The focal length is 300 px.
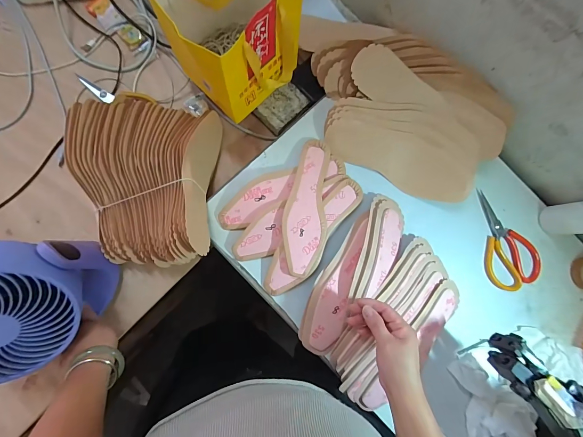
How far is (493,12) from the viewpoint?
1.406 ft

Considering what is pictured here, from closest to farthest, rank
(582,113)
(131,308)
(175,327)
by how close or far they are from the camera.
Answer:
1. (582,113)
2. (131,308)
3. (175,327)

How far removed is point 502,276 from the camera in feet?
1.915

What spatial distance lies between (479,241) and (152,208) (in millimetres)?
605

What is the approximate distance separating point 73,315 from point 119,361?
0.312 ft

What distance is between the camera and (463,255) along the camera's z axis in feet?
1.896

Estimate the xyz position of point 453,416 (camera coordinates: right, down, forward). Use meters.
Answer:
(0.294, 0.360, 0.540)

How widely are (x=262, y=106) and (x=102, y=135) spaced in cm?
28.4

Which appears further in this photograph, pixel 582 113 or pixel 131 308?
pixel 131 308

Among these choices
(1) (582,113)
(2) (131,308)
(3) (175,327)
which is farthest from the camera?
(3) (175,327)

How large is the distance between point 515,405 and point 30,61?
1087mm

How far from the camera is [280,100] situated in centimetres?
58.9

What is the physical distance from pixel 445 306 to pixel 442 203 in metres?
0.189

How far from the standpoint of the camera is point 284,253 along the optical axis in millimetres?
509

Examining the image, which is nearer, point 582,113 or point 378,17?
point 582,113

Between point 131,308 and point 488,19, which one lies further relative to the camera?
point 131,308

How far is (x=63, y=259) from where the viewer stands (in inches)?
16.32

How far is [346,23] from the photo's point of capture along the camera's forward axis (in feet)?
2.004

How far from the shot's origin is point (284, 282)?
0.518 metres

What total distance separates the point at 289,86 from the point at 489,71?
349 mm

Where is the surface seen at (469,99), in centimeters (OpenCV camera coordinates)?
(31.9, -21.4, 53.3)

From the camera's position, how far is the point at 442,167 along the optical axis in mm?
547

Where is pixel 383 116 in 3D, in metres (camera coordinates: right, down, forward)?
(0.170, -0.187, 0.548)
